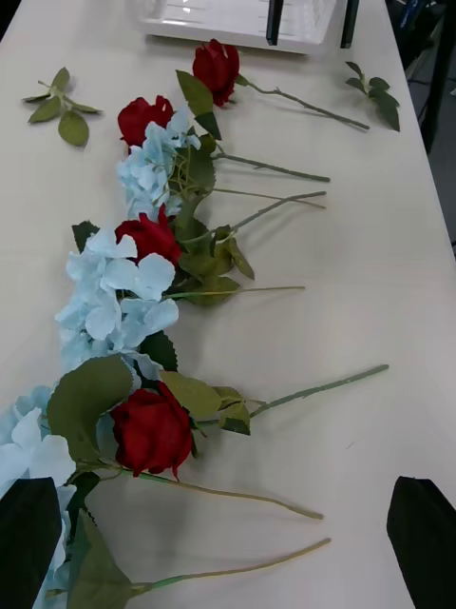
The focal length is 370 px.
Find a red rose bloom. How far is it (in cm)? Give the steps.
Pixel: (133, 121)
Opposite edges: (123, 133), (166, 100)
Size in the image = √((166 - 123)² + (133 - 100)²) = 54 px
Physical size ≈ 7.6 cm
Depth = focal length × physical size / size in the image = 370 × 7.6 / 54 = 52.1 cm
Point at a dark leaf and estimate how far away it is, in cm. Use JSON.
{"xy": [80, 235], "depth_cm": 42.2}
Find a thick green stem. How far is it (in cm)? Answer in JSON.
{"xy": [275, 91], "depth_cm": 63.1}
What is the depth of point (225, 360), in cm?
42.3
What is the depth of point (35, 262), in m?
0.453
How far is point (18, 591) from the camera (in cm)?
8.3
